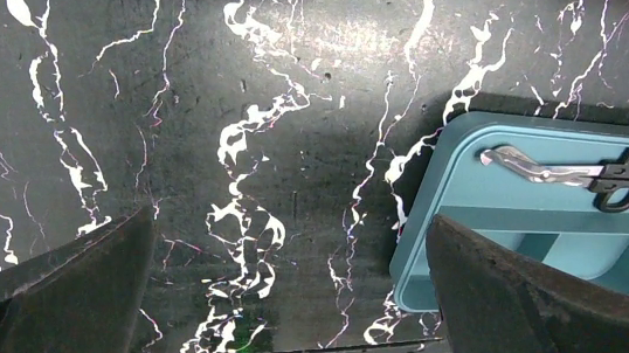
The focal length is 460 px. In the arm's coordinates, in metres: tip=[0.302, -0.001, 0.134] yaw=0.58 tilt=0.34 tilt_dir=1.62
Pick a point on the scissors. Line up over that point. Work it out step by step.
Scissors: at (609, 178)
Where the gripper would land: (252, 75)
Offset right in the picture ≈ 0.248 m
Offset up in the picture ≈ -0.089 m
Picture right, in the arm's axes = (cos(yaw), sin(yaw)) = (cos(0.58), sin(0.58)) = (0.836, 0.548)
Picture up, in the arm's axes = (-sin(yaw), cos(yaw)) = (-0.548, 0.836)
Move = offset right × picture right + offset up × picture up = 0.248 × (0.836, 0.548) + (-0.089) × (-0.548, 0.836) = (0.256, 0.061) m
Target = tip + move = (0.302, -0.001) + (0.256, 0.061) = (0.558, 0.060) m
Length of the move = √(0.256² + 0.061²) = 0.263 m
Lined up before the move (within 0.02 m)? 0.263 ≥ 0.02, so no
